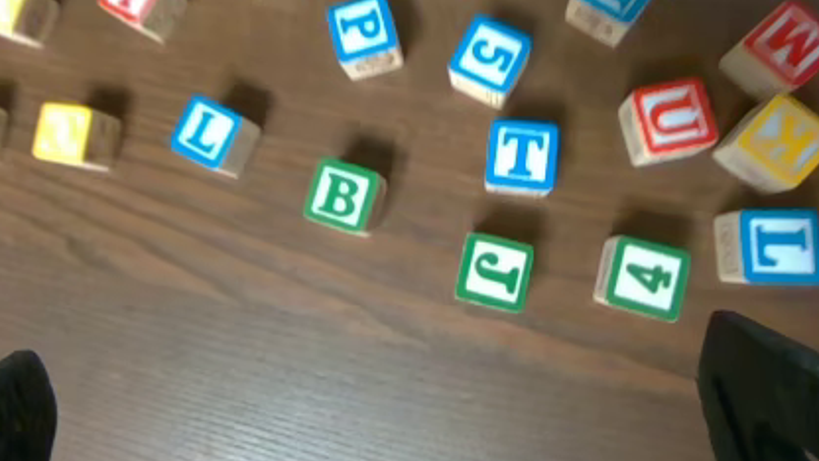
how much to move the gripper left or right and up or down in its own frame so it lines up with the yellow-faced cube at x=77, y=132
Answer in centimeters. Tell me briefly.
It's 14.7 cm left and 5.9 cm down.

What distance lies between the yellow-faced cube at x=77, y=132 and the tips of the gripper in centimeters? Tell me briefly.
It measures 28.5 cm.

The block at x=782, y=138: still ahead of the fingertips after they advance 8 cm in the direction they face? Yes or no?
Yes.

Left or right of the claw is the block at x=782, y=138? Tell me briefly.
Looks like right.

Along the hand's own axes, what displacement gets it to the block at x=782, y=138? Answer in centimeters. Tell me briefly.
Shift 18.1 cm right, 3.5 cm down and 17.7 cm forward.

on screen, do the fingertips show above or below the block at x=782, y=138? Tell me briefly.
In the 2D image, the fingertips are below the block at x=782, y=138.

